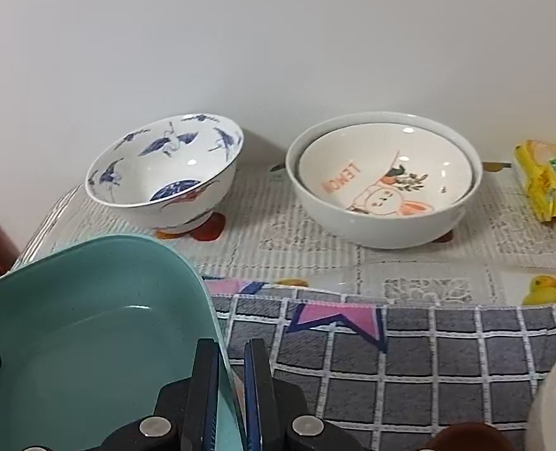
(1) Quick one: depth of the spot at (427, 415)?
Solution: 24.2 cm
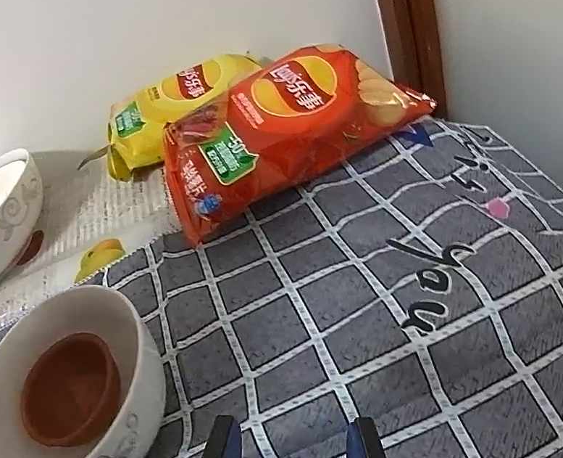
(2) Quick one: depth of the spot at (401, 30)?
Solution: 50.9 cm
